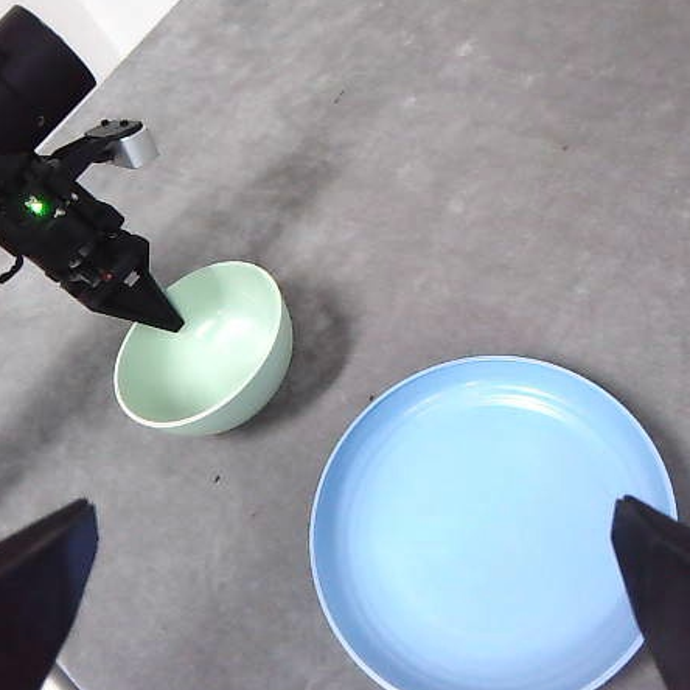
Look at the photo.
Could you tell me the side and height adjustment to line the gripper up with the blue plate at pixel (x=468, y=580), in cm? Answer in a sentence.
Getting the TCP in line with the blue plate takes 6.2cm right and 18.4cm down.

How far the fingers are from the green bowl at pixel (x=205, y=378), in cm? Answer in a sentence.
The gap from the gripper tips to the green bowl is around 41.5cm.

In gripper-forward terms, how far away is the blue plate from the tips, in cm? Answer in a sentence.
The forward offset of the blue plate from the gripper's fingertips along the tool axis is 21.0cm.

